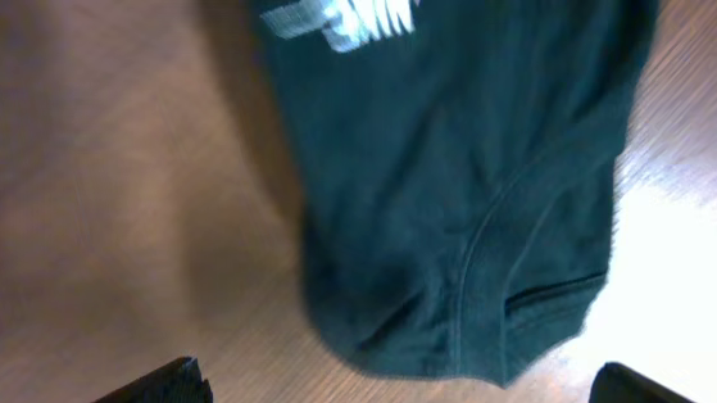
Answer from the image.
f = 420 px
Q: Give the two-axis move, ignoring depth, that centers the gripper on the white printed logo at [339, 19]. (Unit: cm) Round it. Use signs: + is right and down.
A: [-2, -8]
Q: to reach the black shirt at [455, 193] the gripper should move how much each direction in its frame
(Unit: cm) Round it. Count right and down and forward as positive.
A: [2, -2, 7]
